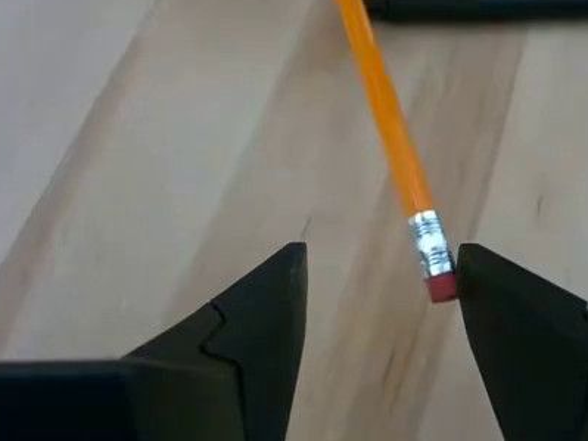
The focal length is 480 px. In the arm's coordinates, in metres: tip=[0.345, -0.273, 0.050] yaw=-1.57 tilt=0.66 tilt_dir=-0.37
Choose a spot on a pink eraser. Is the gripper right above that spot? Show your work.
Pink eraser: at (441, 283)
Going straight down, the gripper lands at: (340, 275)
Error right in the image ≈ 0.013 m
Error up in the image ≈ -0.004 m
Image right, in the arm's axes = (cos(yaw), sin(yaw)) = (cos(-1.57), sin(-1.57)) = (0.001, -1.000)
Image up, in the arm's axes = (-sin(yaw), cos(yaw)) = (1.000, 0.001)
Move = error right × image right + error up × image up = 0.013 × (0.001, -1.000) + (-0.004) × (1.000, 0.001) = (-0.004, -0.013) m
Goal = tip + move = (0.345, -0.273) + (-0.004, -0.013) = (0.341, -0.286) m
Length of the move = √((-0.004)² + (-0.013)²) = 0.014 m
Lined up (within 0.02 m)? 0.014 < 0.02, so yes
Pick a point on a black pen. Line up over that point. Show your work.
Black pen: at (512, 5)
Going straight down, the gripper lands at: (340, 275)
Error right in the image ≈ 0.061 m
Error up in the image ≈ 0.097 m
Image right, in the arm's axes = (cos(yaw), sin(yaw)) = (cos(-1.57), sin(-1.57)) = (0.001, -1.000)
Image up, in the arm's axes = (-sin(yaw), cos(yaw)) = (1.000, 0.001)
Move = error right × image right + error up × image up = 0.061 × (0.001, -1.000) + 0.097 × (1.000, 0.001) = (0.097, -0.061) m
Goal = tip + move = (0.345, -0.273) + (0.097, -0.061) = (0.442, -0.334) m
Length of the move = √(0.097² + (-0.061)²) = 0.115 m
Lined up before moving (within 0.02 m)? 0.115 ≥ 0.02, so no
